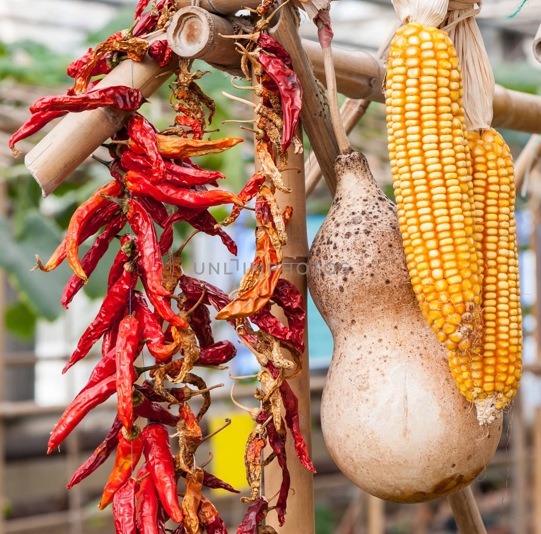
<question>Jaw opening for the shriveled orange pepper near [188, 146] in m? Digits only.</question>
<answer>0.010</answer>
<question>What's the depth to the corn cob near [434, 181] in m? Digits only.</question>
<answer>0.486</answer>
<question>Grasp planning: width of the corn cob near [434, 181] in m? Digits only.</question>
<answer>0.041</answer>
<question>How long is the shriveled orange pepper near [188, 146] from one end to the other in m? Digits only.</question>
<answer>0.062</answer>
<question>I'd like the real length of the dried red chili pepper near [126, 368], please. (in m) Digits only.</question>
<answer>0.062</answer>
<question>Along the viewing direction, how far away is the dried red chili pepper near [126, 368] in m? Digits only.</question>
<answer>0.493</answer>
